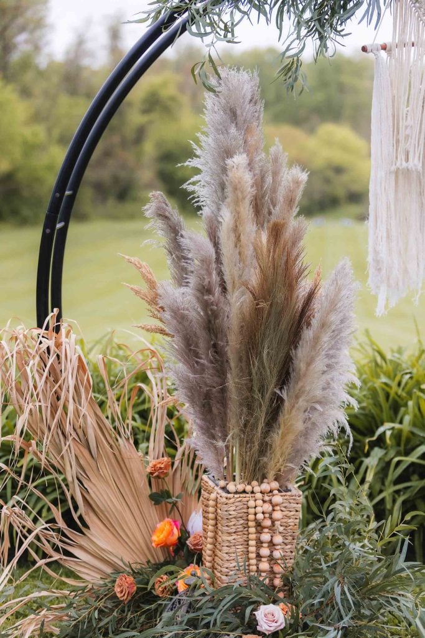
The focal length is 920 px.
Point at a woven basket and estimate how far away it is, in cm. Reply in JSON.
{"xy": [247, 533], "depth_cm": 218.0}
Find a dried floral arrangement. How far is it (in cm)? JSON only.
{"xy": [251, 301], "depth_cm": 210.9}
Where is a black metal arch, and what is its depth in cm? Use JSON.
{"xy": [87, 149], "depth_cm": 248.3}
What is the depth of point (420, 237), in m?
2.36
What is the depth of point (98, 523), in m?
2.49
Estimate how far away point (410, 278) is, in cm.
239.2
